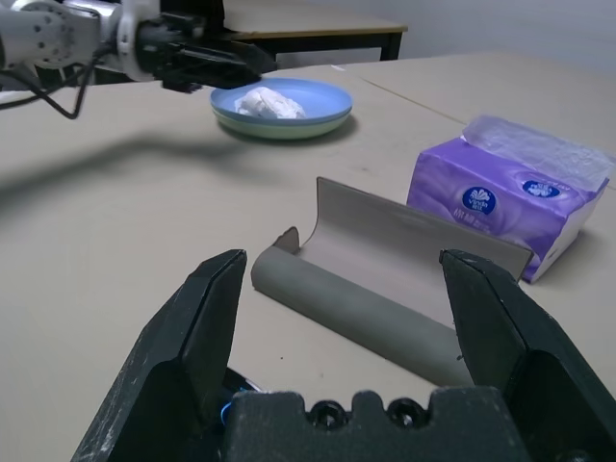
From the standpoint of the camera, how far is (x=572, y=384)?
70 millimetres

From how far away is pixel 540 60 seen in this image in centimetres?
105.0

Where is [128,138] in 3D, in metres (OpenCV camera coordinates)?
(-0.211, -0.113, 0.451)

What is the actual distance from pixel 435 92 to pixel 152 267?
617 millimetres

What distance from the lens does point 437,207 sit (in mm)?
318

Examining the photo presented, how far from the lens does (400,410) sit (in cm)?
6.0

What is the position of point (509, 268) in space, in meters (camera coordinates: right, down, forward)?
(0.130, 0.023, 0.240)

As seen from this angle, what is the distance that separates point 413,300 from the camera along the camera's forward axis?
258 mm

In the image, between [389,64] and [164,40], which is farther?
[389,64]

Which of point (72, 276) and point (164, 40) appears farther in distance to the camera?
point (164, 40)

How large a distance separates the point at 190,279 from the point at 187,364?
0.028m

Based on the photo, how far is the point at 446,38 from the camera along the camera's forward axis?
5.340ft

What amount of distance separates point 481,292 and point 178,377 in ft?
0.250

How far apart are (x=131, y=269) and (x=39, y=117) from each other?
34.9 centimetres

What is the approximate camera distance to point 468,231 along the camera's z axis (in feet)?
0.798

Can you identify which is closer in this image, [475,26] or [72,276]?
[72,276]

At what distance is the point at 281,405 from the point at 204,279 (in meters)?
0.049

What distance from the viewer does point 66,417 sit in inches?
7.14

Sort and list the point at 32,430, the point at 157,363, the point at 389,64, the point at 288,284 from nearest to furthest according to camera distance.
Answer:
the point at 157,363 → the point at 32,430 → the point at 288,284 → the point at 389,64

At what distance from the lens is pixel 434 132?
1.738 feet

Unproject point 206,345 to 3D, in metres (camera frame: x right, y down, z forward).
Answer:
(-0.023, 0.027, 0.090)

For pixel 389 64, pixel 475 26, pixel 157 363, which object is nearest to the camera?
pixel 157 363

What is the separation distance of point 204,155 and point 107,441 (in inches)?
15.43
